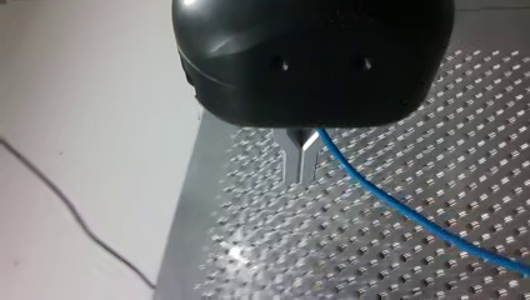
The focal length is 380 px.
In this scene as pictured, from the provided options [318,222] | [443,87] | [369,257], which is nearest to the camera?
[369,257]

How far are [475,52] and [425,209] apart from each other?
204mm

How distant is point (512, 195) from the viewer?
369mm

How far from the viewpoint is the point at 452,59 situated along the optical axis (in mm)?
447

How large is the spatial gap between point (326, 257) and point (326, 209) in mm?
50

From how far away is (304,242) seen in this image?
394 mm

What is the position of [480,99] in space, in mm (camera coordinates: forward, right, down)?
(417, 231, -68)

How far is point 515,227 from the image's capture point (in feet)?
1.171

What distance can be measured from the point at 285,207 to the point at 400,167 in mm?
130

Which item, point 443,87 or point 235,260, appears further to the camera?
point 443,87

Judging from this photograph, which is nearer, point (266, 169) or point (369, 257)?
point (369, 257)

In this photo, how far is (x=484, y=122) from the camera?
406mm

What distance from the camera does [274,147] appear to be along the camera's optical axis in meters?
0.448

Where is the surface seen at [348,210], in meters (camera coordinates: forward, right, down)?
(0.399, 0.083, 0.051)

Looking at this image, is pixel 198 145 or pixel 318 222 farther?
pixel 198 145

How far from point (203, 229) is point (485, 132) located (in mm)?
320

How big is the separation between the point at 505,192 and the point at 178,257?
0.341 m

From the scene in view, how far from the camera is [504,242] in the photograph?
354 mm

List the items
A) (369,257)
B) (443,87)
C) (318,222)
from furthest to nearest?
(443,87) → (318,222) → (369,257)

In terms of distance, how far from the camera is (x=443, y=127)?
0.413m

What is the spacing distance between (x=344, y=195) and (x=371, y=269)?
0.079m

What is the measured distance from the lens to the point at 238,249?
1.332 feet

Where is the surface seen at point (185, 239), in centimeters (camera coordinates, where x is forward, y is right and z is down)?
(42.4, -9.3, 8.7)
